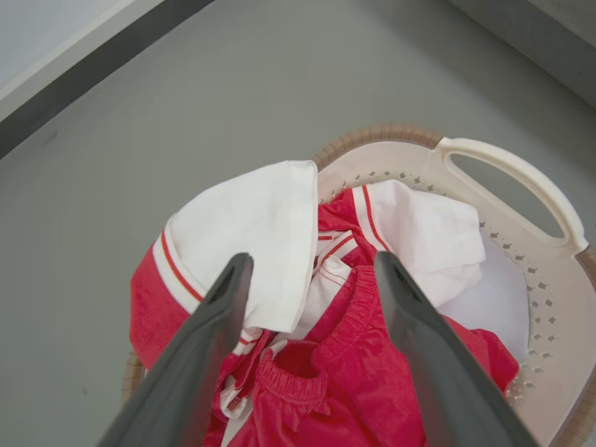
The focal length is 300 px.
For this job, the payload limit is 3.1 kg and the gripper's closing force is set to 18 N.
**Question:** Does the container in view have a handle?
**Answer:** Yes, it does.

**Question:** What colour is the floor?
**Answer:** Greenish grey

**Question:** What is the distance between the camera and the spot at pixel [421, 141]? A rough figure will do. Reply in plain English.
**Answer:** Estimated at 22 cm.

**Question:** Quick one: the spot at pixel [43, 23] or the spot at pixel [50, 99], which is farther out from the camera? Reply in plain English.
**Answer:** The spot at pixel [50, 99], it's more distant.

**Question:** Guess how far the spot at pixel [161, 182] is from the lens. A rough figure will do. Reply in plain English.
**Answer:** Approximately 42 cm.

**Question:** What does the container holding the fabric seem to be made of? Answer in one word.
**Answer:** Plastic

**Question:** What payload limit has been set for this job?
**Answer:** The payload limit is 3.1 kg.

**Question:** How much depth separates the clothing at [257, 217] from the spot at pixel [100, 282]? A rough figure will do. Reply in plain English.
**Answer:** Depth difference is 18 cm.

